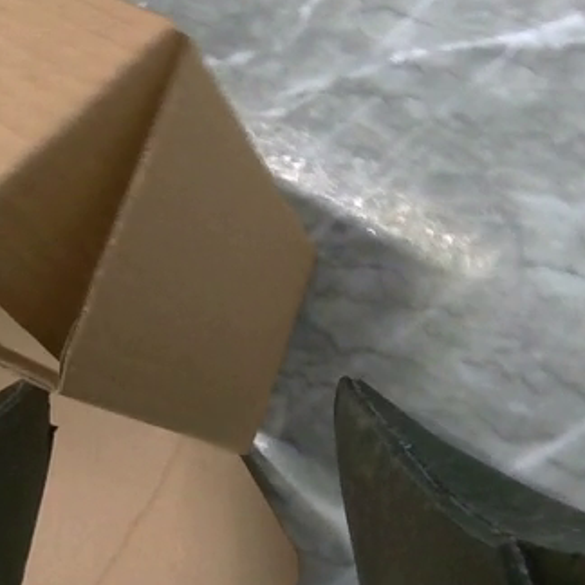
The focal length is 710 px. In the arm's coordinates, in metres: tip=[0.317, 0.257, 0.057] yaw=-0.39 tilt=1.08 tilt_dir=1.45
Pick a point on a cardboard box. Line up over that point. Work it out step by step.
Cardboard box: at (35, 197)
Spot straight below the gripper: (189, 394)
Offset right in the image ≈ 0.010 m (as if seen from straight overhead; perspective puts the point's pixel left of the landing spot)
Offset up in the image ≈ 0.026 m
Image right, in the arm's axes = (cos(yaw), sin(yaw)) = (cos(-0.39), sin(-0.39)) = (0.925, -0.380)
Image up, in the arm's axes = (-sin(yaw), cos(yaw)) = (0.380, 0.925)
Move = offset right × image right + offset up × image up = 0.010 × (0.925, -0.380) + 0.026 × (0.380, 0.925) = (0.019, 0.020) m
Goal = tip + move = (0.317, 0.257) + (0.019, 0.020) = (0.336, 0.277) m
Distance to move = √(0.019² + 0.020²) = 0.028 m
Lined up before moving (within 0.02 m)? 0.028 ≥ 0.02, so no
